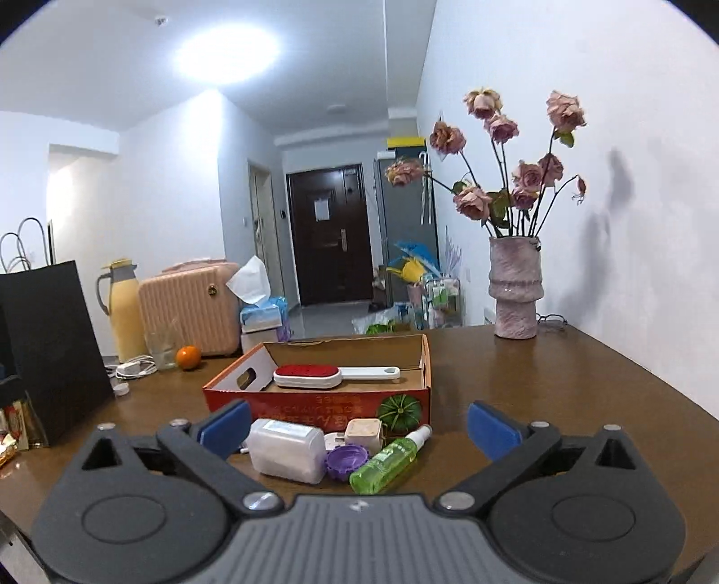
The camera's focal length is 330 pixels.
Question: Where in the image can you see a purple lid? Write absent for anything that's not in the picture.
Answer: x=346, y=461

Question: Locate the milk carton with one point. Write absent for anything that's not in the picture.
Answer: absent

Question: Locate a white plastic container and estimate the distance from the camera (inches). Write absent for anything that's not in the picture.
Answer: x=288, y=454, 13.1 in

Question: Distance, pixel x=133, y=303 to pixel x=516, y=72, in inches?
Answer: 55.4 in.

Question: Find the distance between pixel x=506, y=227 and the camera. [inches]
Answer: 25.9 in.

Question: Find the red-and-white lint brush and give the pixel. Write absent for anything that's not in the picture.
Answer: x=315, y=375

